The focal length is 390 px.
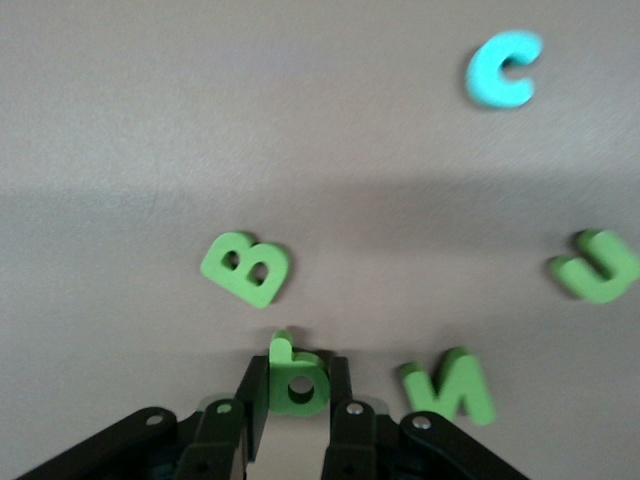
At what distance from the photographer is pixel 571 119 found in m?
0.146

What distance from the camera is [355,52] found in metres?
0.146

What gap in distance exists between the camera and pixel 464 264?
0.512 ft

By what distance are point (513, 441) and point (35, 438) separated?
0.704 feet

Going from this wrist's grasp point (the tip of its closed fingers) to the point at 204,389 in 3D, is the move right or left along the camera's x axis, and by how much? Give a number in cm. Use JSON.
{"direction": "left", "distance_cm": 4.2}

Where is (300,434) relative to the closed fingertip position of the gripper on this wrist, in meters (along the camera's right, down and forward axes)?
(0.000, 0.022, 0.006)

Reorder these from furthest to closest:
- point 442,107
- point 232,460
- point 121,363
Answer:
point 121,363
point 442,107
point 232,460

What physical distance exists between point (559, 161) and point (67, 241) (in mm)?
202

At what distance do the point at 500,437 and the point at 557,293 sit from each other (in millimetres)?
67

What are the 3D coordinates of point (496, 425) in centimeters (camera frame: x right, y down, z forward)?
(7.5, 7.8, 16.6)

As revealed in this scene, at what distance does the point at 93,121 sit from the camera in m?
0.155

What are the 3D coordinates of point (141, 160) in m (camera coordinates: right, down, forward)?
(-0.073, -0.034, 0.156)

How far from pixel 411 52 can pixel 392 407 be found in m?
0.144

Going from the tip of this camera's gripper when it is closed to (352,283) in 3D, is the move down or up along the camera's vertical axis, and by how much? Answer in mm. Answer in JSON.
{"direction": "up", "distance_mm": 46}

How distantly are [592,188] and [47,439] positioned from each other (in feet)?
0.846

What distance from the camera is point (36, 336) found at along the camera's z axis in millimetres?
169

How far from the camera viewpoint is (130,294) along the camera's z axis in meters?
0.164

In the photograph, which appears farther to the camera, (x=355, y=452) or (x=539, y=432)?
(x=539, y=432)

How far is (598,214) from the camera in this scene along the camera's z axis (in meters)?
0.151

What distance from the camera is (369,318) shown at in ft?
0.529

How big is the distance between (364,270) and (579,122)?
0.327 feet

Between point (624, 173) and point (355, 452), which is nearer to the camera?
point (355, 452)

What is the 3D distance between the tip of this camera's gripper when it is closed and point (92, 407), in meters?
0.095

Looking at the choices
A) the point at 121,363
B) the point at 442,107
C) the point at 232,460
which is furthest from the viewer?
the point at 121,363

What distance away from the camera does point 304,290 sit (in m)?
0.161

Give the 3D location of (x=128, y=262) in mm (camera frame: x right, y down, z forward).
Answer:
(-82, 8, 162)
